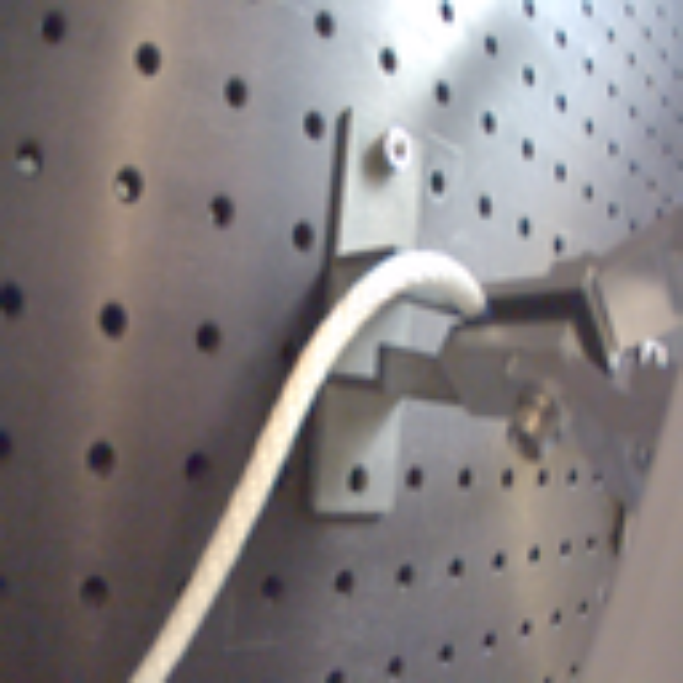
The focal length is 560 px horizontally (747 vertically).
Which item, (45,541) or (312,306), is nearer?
(45,541)

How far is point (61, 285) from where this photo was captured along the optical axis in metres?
0.114

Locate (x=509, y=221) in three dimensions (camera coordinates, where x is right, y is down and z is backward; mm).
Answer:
(61, -35, -203)

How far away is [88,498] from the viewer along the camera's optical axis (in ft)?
0.386

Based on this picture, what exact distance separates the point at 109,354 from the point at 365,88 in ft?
0.309

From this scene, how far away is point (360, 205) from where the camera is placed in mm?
158

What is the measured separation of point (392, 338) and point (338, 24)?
73 millimetres

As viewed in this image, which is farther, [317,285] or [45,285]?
[317,285]

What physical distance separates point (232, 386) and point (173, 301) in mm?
22

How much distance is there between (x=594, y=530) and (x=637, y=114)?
0.172 m

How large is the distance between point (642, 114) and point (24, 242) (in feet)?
1.001

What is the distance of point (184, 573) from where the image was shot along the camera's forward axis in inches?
5.19

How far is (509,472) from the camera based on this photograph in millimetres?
208

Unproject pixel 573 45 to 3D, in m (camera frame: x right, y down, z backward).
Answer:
(0.106, -0.105, -0.233)

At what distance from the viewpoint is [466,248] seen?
7.43 inches

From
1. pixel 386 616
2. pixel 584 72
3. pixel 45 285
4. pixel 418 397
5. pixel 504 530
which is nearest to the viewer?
pixel 45 285

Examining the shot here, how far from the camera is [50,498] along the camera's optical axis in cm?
11.3

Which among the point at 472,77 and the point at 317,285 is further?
the point at 472,77

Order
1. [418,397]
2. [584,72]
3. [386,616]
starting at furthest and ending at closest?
1. [584,72]
2. [386,616]
3. [418,397]

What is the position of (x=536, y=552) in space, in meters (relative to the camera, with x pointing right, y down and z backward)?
(0.080, 0.066, -0.222)

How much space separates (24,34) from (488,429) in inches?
6.75

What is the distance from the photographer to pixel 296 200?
0.489 ft

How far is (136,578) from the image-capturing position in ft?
0.408
